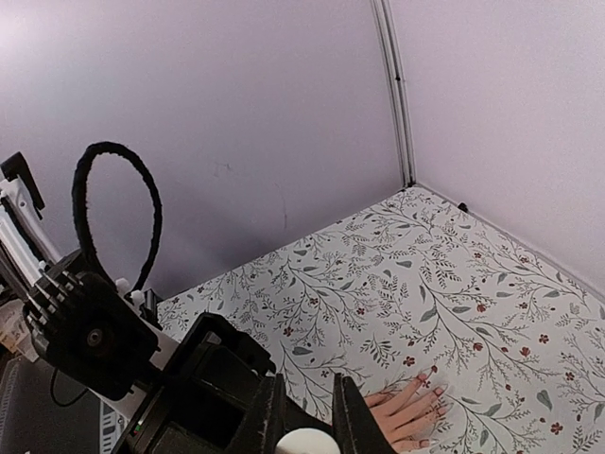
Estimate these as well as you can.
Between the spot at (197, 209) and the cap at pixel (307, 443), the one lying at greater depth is the spot at (197, 209).
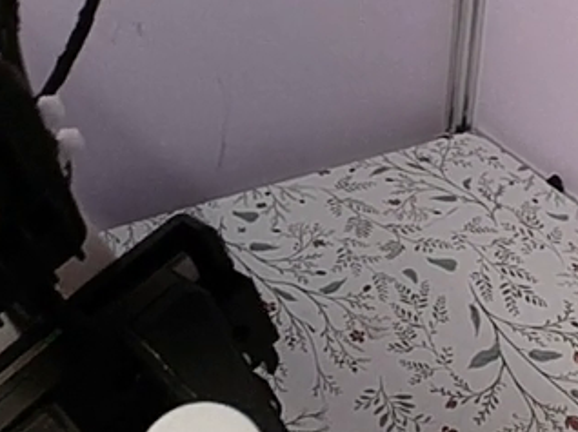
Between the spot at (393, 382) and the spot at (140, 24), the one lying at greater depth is the spot at (140, 24).
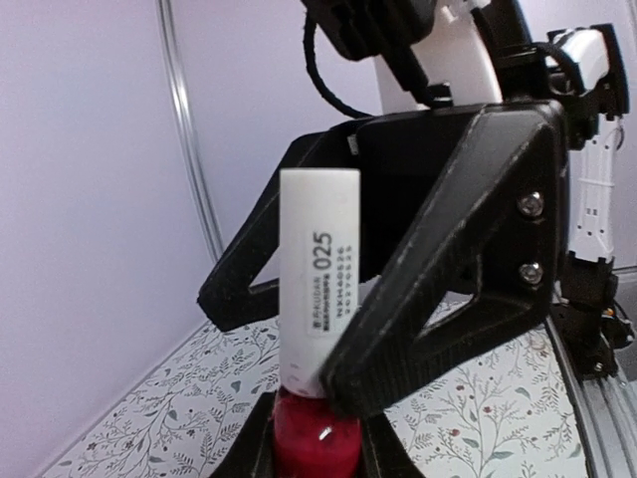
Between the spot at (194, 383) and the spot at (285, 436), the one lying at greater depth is the spot at (194, 383).
